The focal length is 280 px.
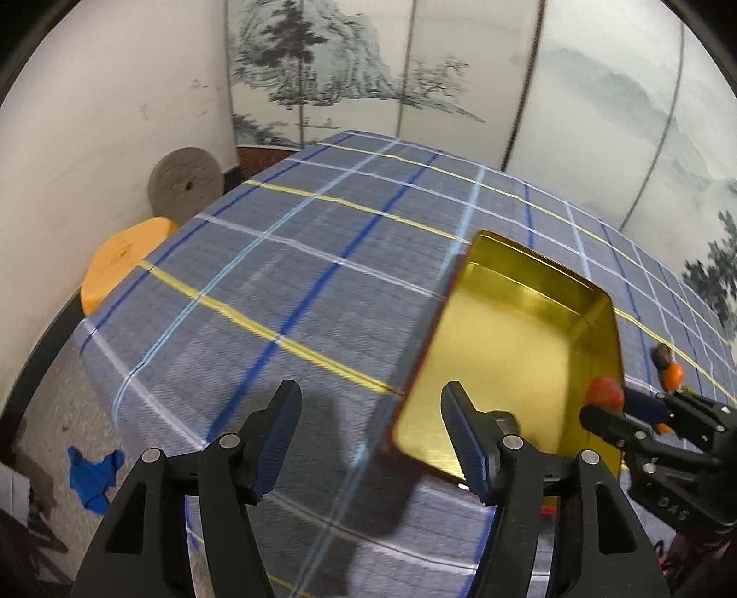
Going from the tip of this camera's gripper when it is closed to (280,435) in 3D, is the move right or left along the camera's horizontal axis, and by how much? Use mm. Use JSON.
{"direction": "left", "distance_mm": 30}

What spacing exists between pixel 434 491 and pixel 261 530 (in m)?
0.12

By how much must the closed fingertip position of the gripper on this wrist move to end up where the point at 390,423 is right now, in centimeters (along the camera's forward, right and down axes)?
(5.8, 1.5, 4.5)

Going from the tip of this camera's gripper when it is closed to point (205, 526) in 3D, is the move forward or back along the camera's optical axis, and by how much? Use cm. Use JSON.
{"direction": "back", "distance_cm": 9.0}

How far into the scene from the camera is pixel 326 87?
952 millimetres

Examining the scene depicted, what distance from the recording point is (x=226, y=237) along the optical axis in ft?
1.00

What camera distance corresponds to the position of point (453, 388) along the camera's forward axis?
0.351 ft

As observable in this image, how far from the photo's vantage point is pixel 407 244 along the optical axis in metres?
0.32

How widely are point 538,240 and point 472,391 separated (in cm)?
28.6

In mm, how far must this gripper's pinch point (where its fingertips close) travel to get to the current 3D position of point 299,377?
93

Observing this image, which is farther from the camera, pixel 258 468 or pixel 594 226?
pixel 594 226

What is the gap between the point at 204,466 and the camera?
6.0cm

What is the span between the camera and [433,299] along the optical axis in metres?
0.27

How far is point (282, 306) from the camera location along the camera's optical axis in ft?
0.81

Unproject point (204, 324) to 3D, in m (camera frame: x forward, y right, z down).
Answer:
(0.225, -0.150, 0.013)

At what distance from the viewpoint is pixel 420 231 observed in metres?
0.34

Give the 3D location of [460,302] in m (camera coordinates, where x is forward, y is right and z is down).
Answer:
(0.262, 0.087, -0.008)

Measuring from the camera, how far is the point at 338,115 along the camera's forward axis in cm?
104.4

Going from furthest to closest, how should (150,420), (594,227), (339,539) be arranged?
(594,227), (150,420), (339,539)

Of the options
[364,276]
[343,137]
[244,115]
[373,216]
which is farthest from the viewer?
[244,115]

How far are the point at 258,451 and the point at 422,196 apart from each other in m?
0.41

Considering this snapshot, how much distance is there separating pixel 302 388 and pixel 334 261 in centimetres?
13.9

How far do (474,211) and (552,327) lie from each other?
0.706 feet

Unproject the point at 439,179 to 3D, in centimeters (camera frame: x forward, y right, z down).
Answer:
(44.6, 12.2, -23.1)

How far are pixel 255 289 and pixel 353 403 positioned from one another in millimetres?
145

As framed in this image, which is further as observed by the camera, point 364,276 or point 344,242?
point 344,242

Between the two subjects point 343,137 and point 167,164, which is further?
point 167,164
